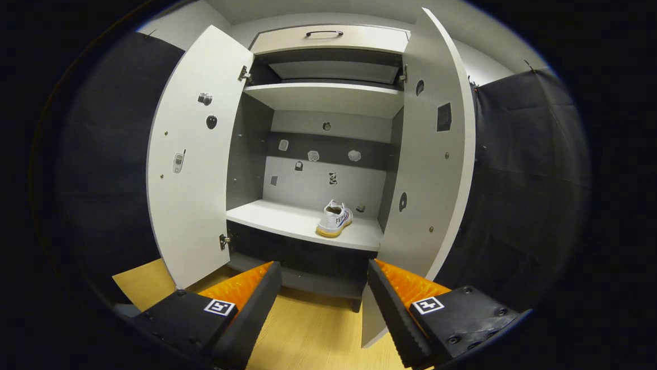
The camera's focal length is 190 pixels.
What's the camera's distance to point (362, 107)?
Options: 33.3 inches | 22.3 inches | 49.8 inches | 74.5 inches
22.3 inches
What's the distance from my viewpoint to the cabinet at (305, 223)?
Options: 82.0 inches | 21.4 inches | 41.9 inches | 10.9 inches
21.4 inches
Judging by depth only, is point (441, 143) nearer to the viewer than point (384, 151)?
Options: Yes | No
Yes
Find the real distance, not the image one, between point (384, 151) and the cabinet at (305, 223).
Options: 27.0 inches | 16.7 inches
16.7 inches
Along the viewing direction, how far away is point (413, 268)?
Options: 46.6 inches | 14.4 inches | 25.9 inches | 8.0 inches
8.0 inches
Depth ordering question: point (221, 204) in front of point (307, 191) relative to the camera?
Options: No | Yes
Yes
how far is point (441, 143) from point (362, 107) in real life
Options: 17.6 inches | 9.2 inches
17.6 inches
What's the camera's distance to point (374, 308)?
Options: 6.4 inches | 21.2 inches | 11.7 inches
11.7 inches
